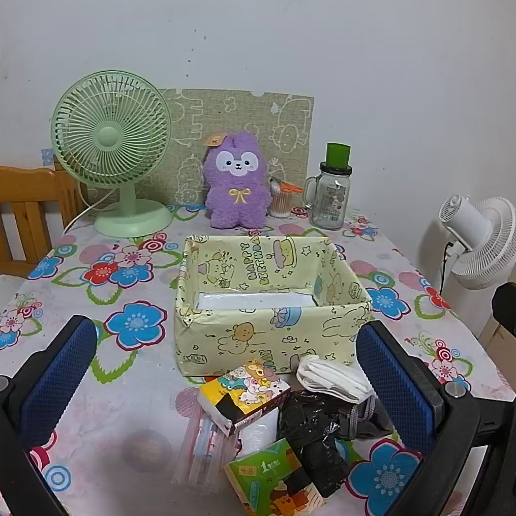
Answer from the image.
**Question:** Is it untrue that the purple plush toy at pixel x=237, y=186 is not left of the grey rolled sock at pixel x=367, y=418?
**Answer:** yes

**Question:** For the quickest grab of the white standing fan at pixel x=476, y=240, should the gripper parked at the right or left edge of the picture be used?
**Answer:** right

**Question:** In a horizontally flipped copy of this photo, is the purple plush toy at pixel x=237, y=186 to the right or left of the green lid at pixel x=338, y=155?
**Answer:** right

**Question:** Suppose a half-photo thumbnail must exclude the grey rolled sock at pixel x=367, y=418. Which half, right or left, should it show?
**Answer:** left

